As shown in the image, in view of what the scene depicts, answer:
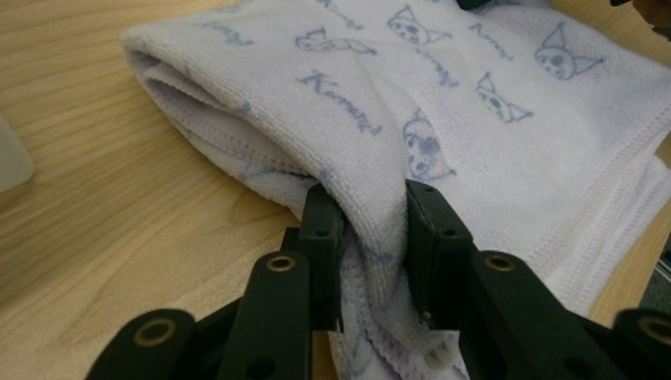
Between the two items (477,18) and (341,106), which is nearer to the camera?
(341,106)

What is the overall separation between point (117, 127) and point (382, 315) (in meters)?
0.116

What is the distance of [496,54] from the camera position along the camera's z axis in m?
0.165

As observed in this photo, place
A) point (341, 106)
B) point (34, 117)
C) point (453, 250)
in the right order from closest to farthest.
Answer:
1. point (453, 250)
2. point (341, 106)
3. point (34, 117)

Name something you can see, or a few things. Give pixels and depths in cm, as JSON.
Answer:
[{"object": "towel", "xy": [443, 103], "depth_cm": 12.7}]

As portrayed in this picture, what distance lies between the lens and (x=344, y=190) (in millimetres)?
85

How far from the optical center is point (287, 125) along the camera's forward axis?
0.086 metres

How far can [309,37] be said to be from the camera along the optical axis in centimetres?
11.8

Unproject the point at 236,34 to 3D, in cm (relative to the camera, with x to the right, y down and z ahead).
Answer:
(-2.9, -4.6, 10.0)

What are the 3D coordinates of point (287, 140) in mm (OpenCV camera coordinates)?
(-12, -12, 85)

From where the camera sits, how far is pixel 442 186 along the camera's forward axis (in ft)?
0.360

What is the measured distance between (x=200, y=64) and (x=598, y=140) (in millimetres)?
179

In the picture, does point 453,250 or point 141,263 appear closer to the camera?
point 453,250

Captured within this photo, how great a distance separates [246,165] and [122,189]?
0.170 ft

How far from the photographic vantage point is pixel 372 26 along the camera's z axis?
5.86 inches

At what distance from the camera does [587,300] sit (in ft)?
0.386

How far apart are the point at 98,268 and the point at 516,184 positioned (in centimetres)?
14.2

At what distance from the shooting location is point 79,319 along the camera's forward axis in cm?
9.8
